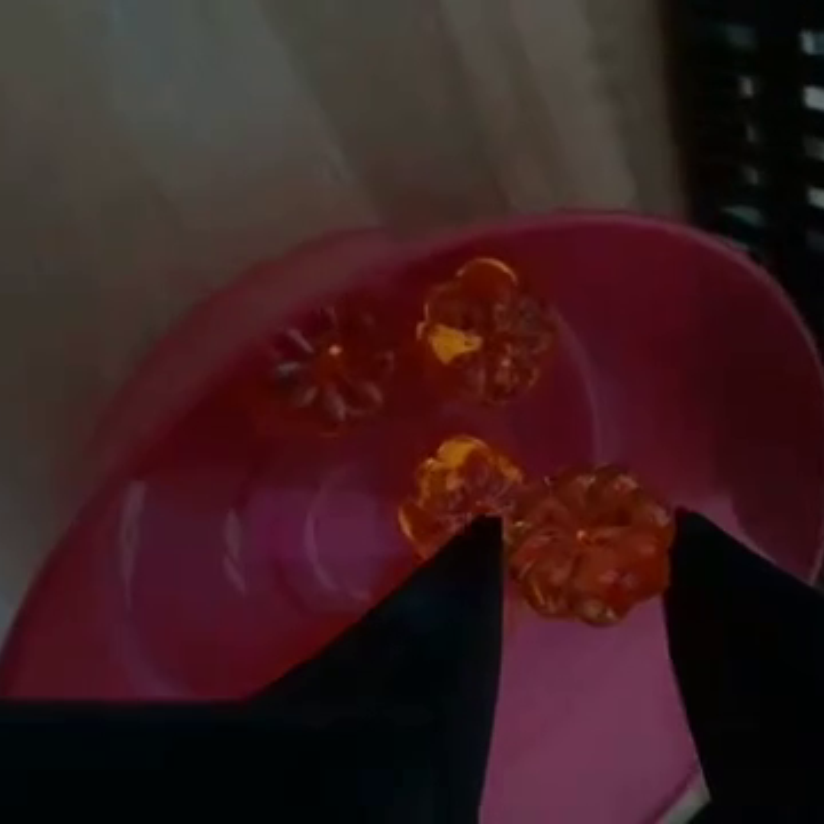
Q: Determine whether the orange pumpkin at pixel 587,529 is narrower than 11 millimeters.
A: nope
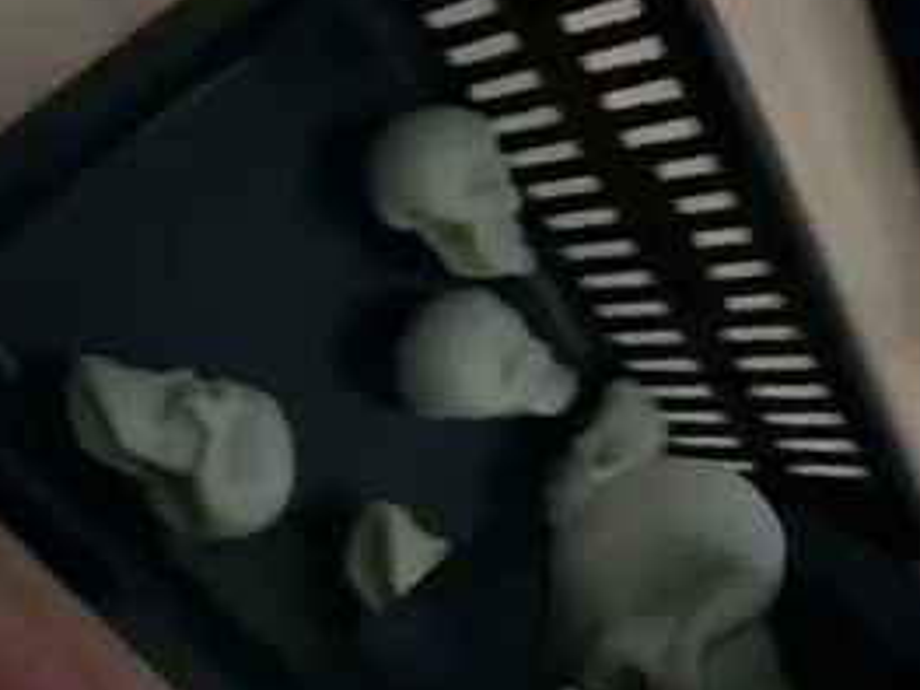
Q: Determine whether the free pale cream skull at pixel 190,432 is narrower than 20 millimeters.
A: nope
